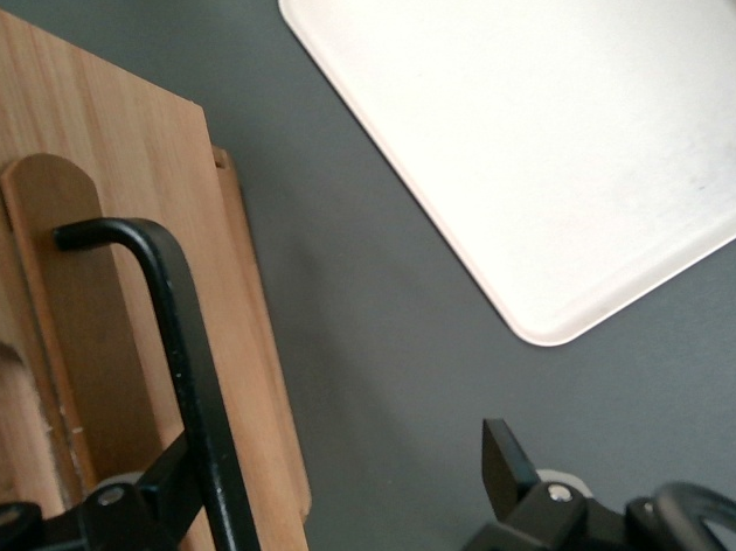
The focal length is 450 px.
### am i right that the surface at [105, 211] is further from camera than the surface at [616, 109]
Nope

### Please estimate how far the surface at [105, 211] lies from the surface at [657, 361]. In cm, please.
40.2

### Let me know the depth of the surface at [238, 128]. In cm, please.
40.4

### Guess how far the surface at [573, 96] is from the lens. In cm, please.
35.0

